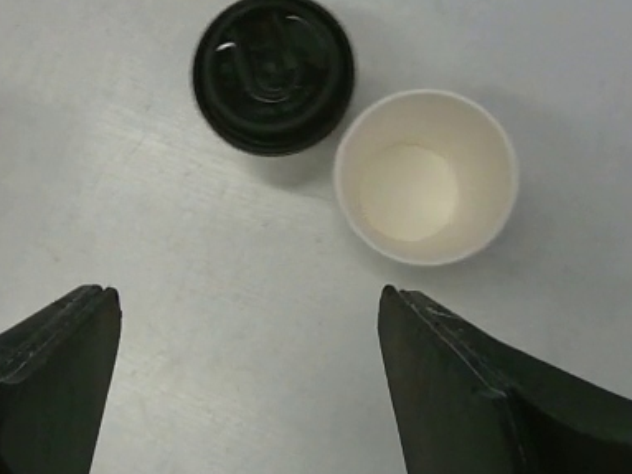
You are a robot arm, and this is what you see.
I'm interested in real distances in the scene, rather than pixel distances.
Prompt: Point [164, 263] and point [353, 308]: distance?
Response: Straight line: 0.128 m.

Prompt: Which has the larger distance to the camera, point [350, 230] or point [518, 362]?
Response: That's point [350, 230].

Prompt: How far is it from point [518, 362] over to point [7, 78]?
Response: Around 0.443 m, point to point.

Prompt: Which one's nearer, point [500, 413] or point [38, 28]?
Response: Point [500, 413] is nearer the lens.

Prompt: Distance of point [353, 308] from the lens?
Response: Estimated at 0.428 m.

